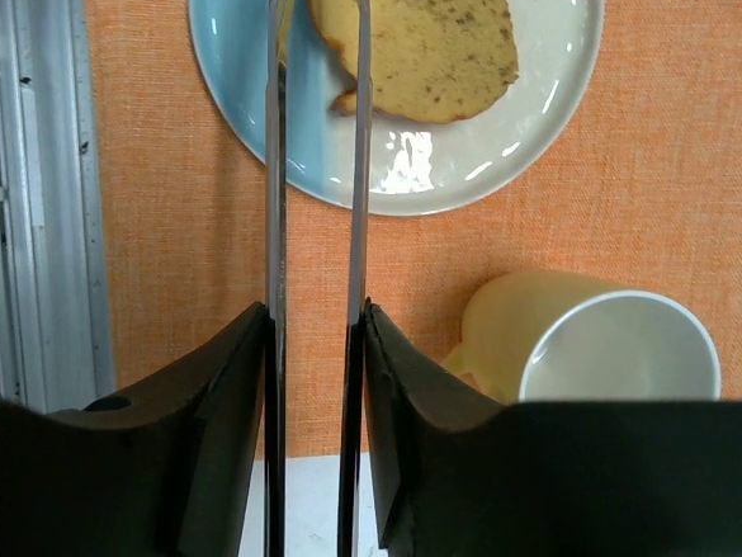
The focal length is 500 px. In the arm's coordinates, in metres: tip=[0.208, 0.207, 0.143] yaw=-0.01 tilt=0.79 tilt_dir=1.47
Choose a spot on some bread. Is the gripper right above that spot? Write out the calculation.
Bread: pixel (444, 48)
Spot straight below the gripper: (304, 268)
Offset right in the picture: about 0.066 m
Offset up in the picture: about 0.108 m
Picture right, in the arm's axes = (cos(yaw), sin(yaw)) = (cos(-0.01), sin(-0.01)) = (1.000, -0.010)
Picture up, in the arm's axes = (-sin(yaw), cos(yaw)) = (0.010, 1.000)
Move = offset right * picture right + offset up * picture up = 0.066 * (1.000, -0.010) + 0.108 * (0.010, 1.000) = (0.067, 0.107) m
Target = tip + move = (0.208, 0.207) + (0.067, 0.107) = (0.275, 0.314) m
Length of the move = sqrt(0.067^2 + 0.107^2) = 0.126 m
Lined up (within 0.02 m)? 0.126 >= 0.02, so no
